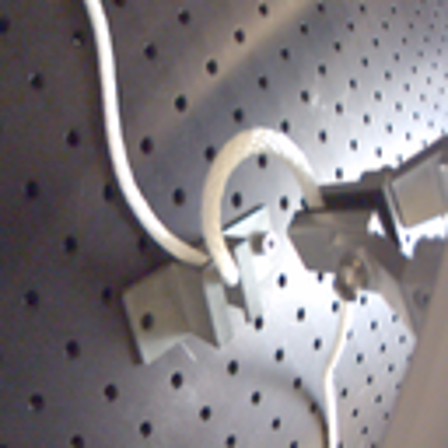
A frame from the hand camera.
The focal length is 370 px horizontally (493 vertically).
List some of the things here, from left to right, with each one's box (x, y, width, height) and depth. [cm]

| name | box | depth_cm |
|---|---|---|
| white cable | [84, 0, 122, 266] | 15.1 |
| gray metal bracket | [122, 206, 158, 158] | 17.8 |

